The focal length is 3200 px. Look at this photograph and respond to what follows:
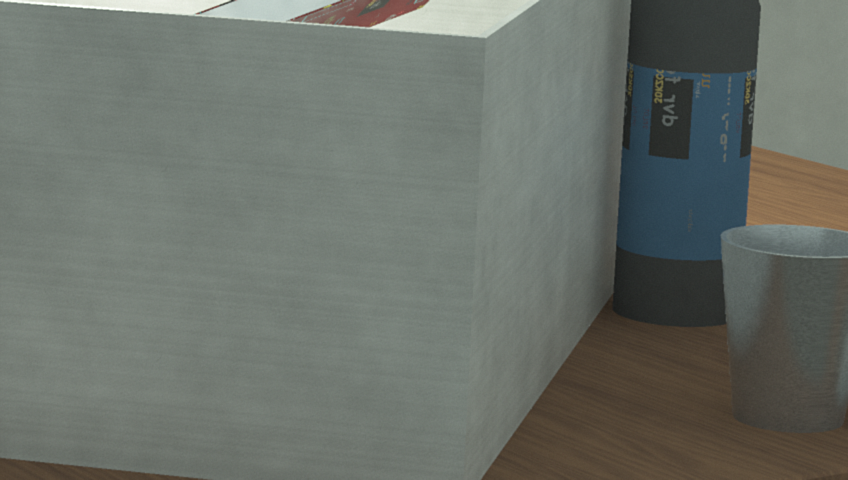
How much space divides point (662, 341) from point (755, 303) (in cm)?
20.3

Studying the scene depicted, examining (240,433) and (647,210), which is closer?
(240,433)

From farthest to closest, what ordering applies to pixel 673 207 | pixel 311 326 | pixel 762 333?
1. pixel 673 207
2. pixel 762 333
3. pixel 311 326

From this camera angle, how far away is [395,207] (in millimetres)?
1470

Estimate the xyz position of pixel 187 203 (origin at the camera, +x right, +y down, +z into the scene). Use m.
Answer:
(-0.110, -0.017, 1.490)

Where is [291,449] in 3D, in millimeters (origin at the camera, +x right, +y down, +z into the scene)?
(-62, 98, 1503)

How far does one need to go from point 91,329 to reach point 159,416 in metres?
0.052

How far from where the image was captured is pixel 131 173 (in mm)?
1493

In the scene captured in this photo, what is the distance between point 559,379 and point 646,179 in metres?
0.179

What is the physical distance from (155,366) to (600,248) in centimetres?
44.1

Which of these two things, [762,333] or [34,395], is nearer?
[34,395]

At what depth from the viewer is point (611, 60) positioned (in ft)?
6.091

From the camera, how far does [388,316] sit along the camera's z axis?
4.858 ft

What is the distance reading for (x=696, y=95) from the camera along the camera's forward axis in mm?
1844

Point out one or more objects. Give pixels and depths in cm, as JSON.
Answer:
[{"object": "cup", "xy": [787, 326], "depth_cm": 163.0}]

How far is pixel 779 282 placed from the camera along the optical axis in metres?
1.624

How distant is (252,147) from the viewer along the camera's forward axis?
1478 millimetres

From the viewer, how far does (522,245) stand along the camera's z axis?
5.243 ft
